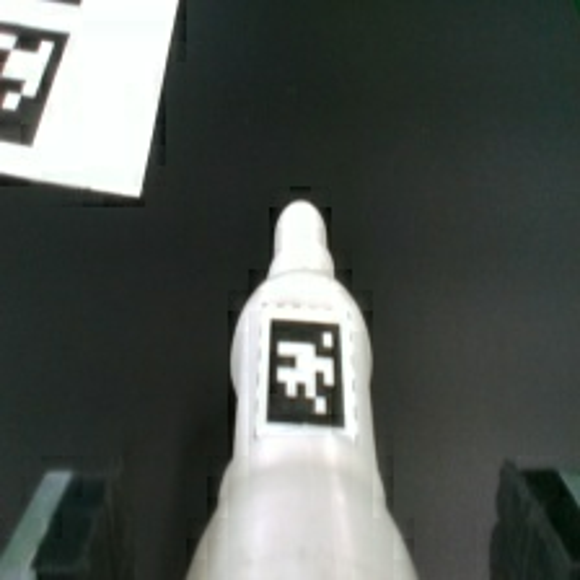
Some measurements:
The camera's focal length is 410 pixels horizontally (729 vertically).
If I'm looking through this camera, how far away is point (368, 296), in cm?

17.3

the depth at point (89, 322), in cm?

15.7

Give the depth of point (179, 78) relative to the camera. In cm, please.

21.0

Next: point (242, 532) or point (112, 255), which is closer to the camera?

point (242, 532)

From this vantage point, how far off is point (446, 327), in cm?

17.1

Estimate the distance that separates point (89, 322) and point (242, 532). In cm, please.

10.3

What is the depth value of point (374, 350), in cm?

16.4

